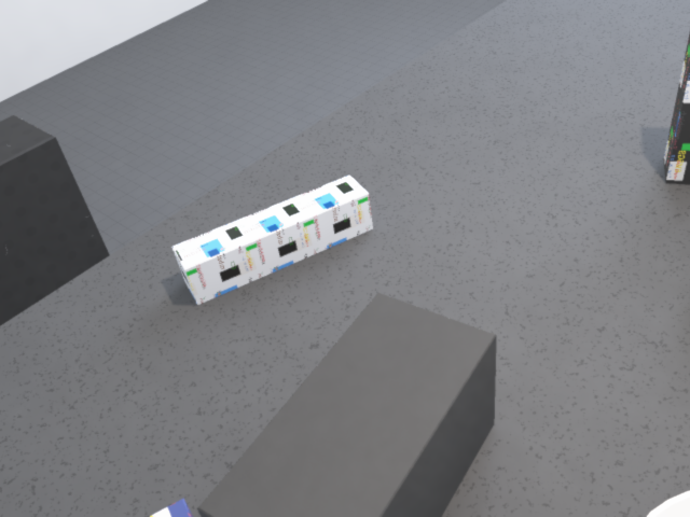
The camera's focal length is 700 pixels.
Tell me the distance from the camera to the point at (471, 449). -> approximately 0.457 m
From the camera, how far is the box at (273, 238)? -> approximately 0.623 m
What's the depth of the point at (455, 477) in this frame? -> approximately 0.444 m
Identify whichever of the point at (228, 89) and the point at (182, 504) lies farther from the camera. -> the point at (228, 89)
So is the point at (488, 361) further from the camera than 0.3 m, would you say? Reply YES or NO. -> YES
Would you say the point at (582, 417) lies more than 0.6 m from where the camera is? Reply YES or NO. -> NO
